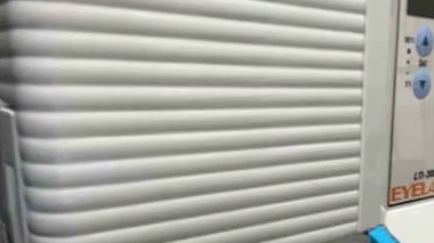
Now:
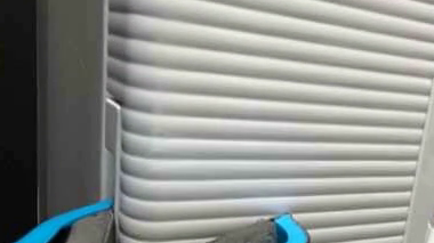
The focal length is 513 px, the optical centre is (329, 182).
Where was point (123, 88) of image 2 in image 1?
[16, 89]
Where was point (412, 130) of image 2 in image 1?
[350, 109]
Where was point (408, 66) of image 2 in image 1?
[336, 41]
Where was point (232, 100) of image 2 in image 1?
[146, 92]
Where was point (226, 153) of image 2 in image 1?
[148, 151]
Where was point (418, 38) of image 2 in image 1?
[342, 10]
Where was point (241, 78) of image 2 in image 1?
[153, 65]
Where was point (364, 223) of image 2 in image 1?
[314, 212]
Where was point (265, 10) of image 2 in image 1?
out of view
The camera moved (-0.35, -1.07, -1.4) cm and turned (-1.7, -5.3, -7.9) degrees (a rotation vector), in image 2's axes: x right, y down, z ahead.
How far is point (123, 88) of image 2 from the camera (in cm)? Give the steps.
Same point in image 1: (16, 89)
Lens distortion: small
With the camera's turn undone = (16, 89) rotated by (1.7, 5.3, 7.9) degrees = (92, 41)
Shift in y = 41 - 88 = -47 px
Pixels from centre = 41 - 182 = -141 px
Depth = (focal length * move down - pixels from centre * move ahead) / shift = (513 * (-1.07) - (-141) * (-1.4)) / (-47) = (-548.91 - 197.4) / (-47) = -746.31 / (-47) = 15.9 cm
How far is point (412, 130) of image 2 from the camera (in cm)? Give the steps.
Same point in image 1: (350, 109)
Lens distortion: small
With the camera's turn undone = (350, 109) rotated by (1.7, 5.3, 7.9) degrees = (409, 100)
Shift in y = 100 - 130 = -30 px
Pixels from centre = 100 - 182 = -82 px
Depth = (focal length * move down - pixels from centre * move ahead) / shift = (513 * (-1.07) - (-82) * (-1.4)) / (-30) = (-548.91 - 114.8) / (-30) = -663.71 / (-30) = 22.1 cm
